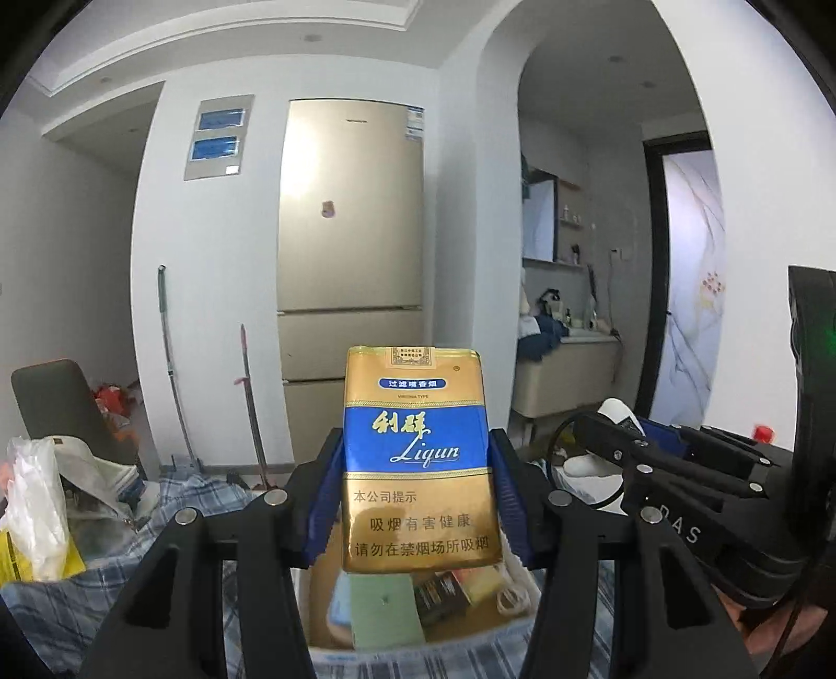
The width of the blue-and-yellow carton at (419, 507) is 1.9 inches.
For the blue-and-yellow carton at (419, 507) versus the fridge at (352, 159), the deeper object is the fridge.
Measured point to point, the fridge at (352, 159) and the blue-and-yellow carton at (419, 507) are 46.0 inches apart.
